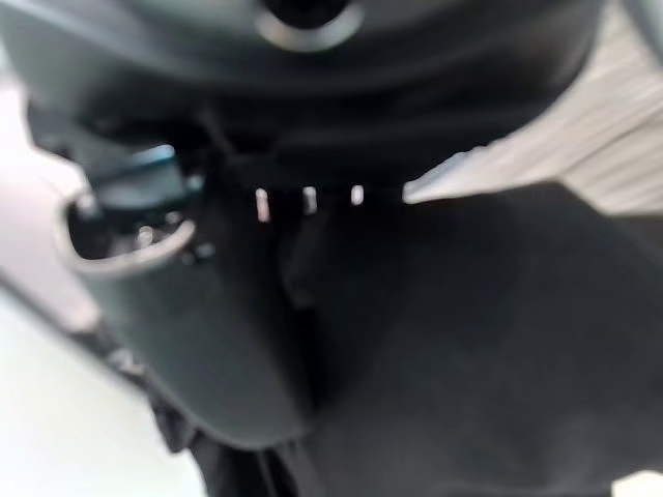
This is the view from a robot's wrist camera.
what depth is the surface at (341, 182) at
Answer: 7.7 centimeters
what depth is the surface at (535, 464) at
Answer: 8.6 centimeters
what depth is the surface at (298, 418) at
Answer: 9.7 centimeters
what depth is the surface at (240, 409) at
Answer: 8.7 centimeters
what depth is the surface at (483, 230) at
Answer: 9.9 centimeters
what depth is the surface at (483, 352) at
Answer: 9.3 centimeters
